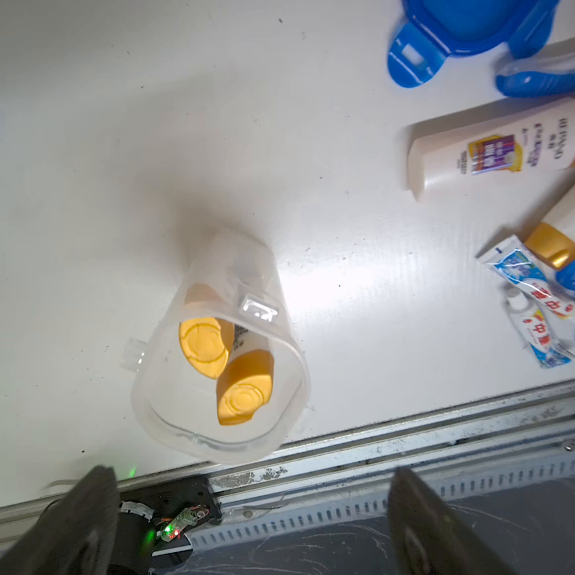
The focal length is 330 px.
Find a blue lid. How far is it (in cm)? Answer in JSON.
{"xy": [449, 27], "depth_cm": 20.2}
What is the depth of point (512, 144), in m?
0.212
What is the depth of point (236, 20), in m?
0.204
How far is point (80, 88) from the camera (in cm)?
21.8
